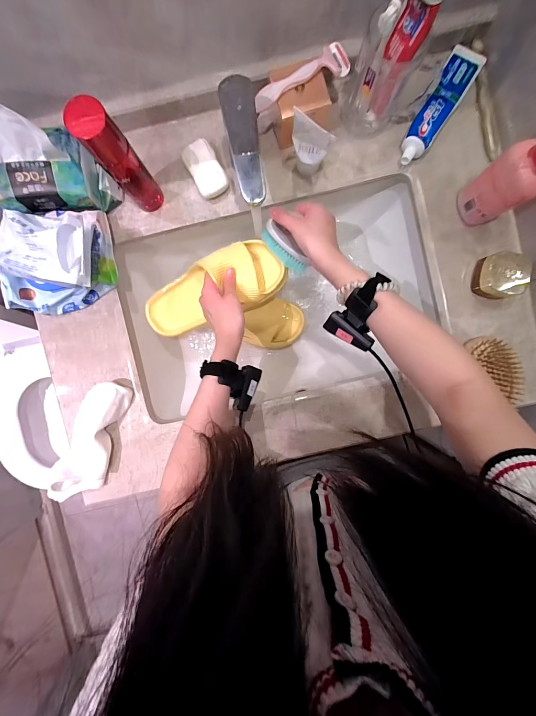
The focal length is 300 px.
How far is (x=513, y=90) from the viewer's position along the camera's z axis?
0.447 metres

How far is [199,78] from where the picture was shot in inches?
17.23

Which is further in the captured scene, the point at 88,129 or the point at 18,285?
the point at 18,285

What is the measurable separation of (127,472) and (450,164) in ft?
2.420

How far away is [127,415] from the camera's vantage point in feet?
1.666

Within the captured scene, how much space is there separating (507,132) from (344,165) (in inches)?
10.07

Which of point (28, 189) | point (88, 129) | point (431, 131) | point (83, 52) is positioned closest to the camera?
point (88, 129)

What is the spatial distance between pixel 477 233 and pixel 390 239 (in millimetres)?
142

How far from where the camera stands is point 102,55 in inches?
15.32

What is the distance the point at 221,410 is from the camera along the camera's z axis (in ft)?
1.358

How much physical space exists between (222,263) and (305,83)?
0.267 m

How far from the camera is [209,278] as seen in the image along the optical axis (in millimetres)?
454

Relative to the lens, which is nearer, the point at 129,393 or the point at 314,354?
the point at 129,393

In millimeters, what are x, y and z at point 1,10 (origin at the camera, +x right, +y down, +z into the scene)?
(-289, -375, 328)

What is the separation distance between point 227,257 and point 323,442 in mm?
336

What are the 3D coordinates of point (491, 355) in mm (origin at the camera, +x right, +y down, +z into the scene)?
(343, -4, 465)

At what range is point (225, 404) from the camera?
1.374ft

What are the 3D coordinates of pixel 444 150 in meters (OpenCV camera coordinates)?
(0.286, -0.335, 0.491)

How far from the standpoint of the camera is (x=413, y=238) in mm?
545

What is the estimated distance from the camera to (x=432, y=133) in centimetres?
47.1

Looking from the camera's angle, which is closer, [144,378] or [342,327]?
[342,327]

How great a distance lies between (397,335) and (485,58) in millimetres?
499

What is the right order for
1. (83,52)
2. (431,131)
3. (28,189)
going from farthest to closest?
(431,131) → (28,189) → (83,52)
